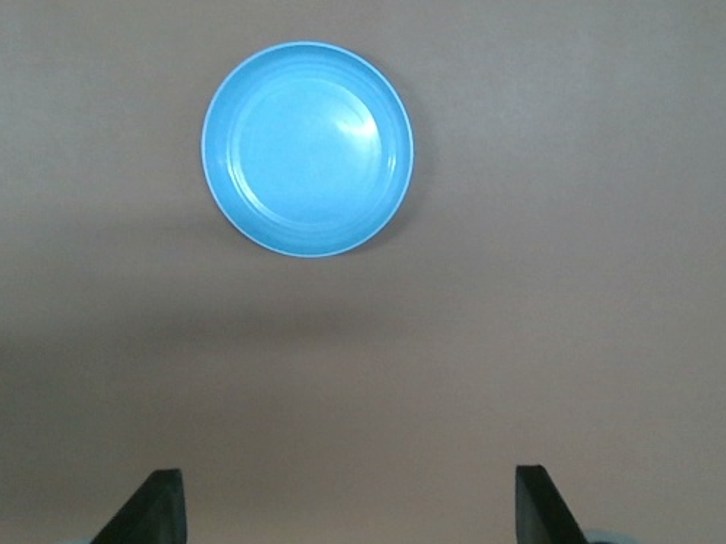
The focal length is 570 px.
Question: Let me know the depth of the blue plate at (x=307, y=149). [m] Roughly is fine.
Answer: 0.54

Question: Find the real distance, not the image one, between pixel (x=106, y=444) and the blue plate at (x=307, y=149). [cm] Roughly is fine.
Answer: 39

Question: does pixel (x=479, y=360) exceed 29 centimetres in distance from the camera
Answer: yep

